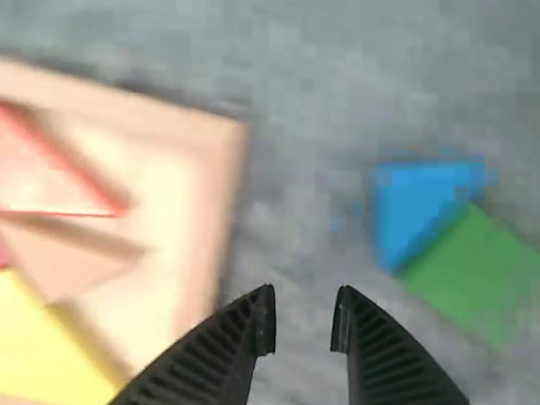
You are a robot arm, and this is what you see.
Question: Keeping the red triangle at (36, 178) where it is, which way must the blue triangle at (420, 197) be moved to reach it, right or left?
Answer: left

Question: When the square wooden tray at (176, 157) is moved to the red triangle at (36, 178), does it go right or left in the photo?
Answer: left

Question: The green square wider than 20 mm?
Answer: Yes

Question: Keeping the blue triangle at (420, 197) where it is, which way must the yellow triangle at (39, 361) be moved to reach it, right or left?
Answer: right

